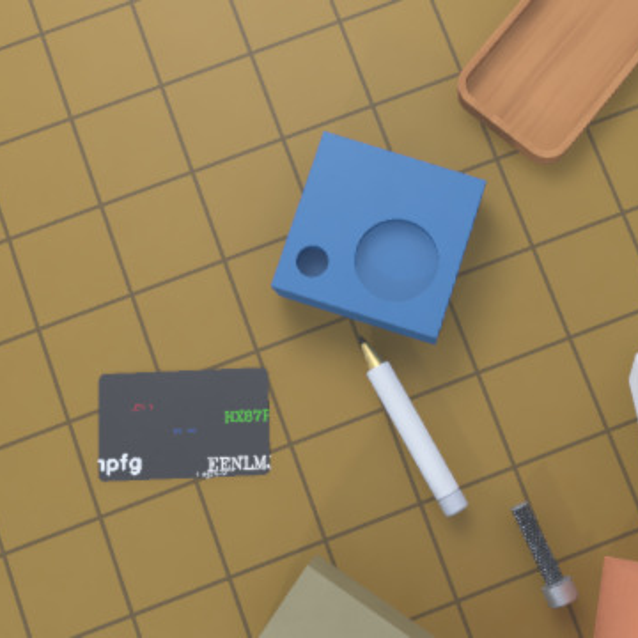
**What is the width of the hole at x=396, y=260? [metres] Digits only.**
0.041

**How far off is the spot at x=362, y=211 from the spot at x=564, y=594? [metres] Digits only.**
0.207

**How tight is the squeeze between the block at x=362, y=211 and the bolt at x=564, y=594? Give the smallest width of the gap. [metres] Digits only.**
0.089

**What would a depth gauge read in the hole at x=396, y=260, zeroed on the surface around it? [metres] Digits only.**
0.006

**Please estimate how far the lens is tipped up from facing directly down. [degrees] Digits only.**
10

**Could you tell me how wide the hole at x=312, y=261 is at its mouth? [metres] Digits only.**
0.016

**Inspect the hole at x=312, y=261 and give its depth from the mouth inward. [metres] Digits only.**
0.011

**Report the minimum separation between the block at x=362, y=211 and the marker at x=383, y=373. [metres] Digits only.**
0.007

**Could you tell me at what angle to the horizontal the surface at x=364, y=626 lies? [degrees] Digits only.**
0

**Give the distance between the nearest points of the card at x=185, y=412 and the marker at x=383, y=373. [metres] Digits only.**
0.049

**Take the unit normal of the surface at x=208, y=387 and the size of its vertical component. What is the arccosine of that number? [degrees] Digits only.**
0

